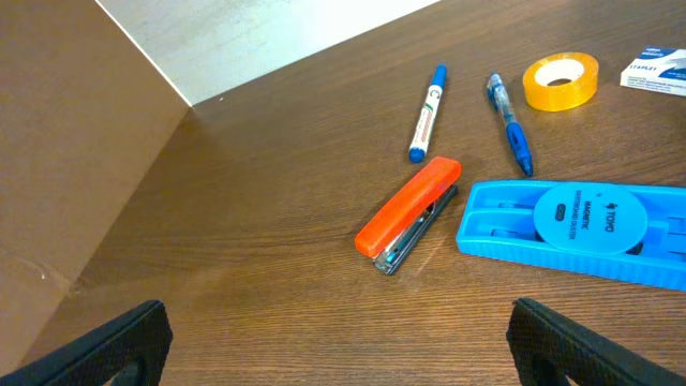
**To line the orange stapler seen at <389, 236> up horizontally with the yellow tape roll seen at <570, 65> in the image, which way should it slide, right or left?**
Right

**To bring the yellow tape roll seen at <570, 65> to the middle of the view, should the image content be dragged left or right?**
Left

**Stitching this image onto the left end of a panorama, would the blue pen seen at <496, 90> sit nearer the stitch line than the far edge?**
Yes

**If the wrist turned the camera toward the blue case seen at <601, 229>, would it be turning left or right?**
Right

